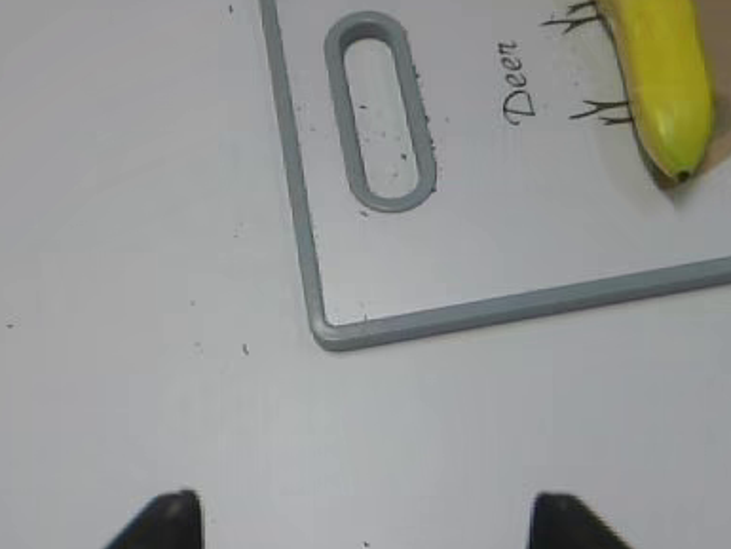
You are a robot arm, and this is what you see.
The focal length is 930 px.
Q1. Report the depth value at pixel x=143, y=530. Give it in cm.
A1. Approx. 10 centimetres.

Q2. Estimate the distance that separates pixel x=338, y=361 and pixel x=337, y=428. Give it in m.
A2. Approx. 0.03 metres.

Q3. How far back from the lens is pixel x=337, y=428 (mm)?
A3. Approx. 383 millimetres.

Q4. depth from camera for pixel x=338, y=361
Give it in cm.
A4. Approx. 40 centimetres.

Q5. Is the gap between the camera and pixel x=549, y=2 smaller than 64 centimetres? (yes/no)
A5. Yes.

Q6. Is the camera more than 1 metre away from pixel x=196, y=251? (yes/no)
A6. No.

